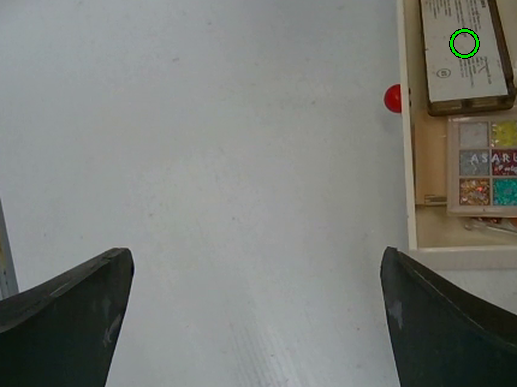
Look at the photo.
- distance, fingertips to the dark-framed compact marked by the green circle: 25 cm
